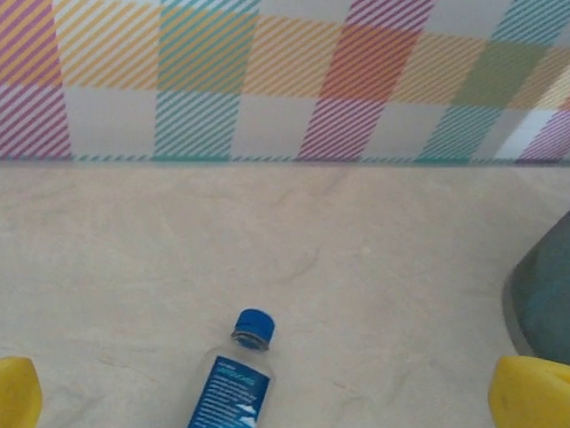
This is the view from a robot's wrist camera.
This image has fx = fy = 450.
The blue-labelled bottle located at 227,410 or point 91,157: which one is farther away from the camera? Point 91,157
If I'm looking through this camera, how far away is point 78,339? 34.5 centimeters
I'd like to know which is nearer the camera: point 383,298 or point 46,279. Point 46,279
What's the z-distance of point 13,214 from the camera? 40.0 centimeters
